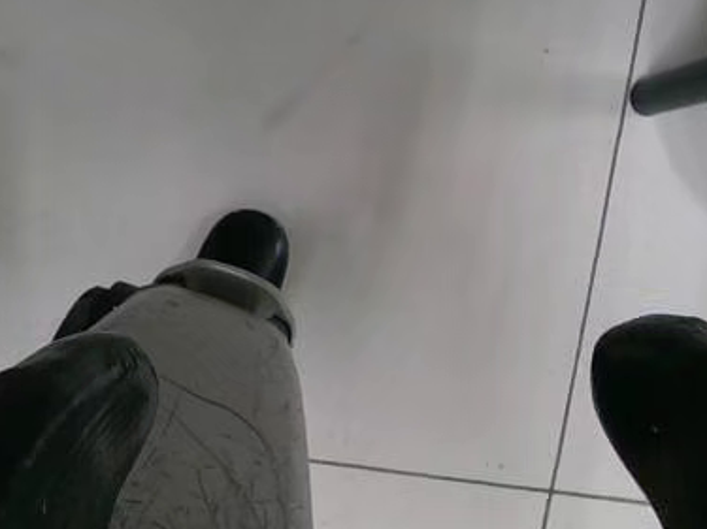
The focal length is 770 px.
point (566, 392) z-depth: 24.1 in
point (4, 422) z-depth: 2.8 in
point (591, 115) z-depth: 23.0 in
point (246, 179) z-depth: 22.4 in
